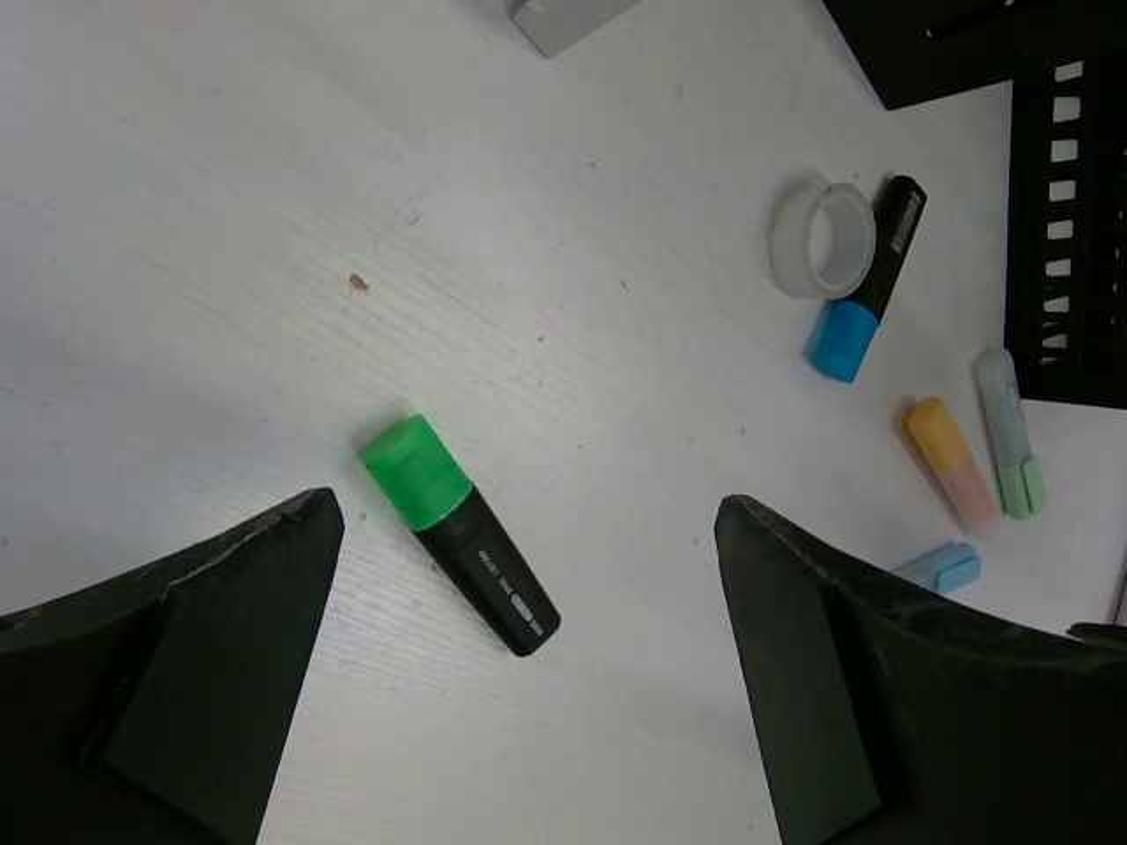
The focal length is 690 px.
The span of the green highlighter located at (409, 462) from edge to edge is 25mm.
The green highlighter located at (409, 462) lies at roughly 229mm from the camera.
The distance of the orange highlighter located at (928, 423) from the green highlighter located at (409, 462) is about 282mm.
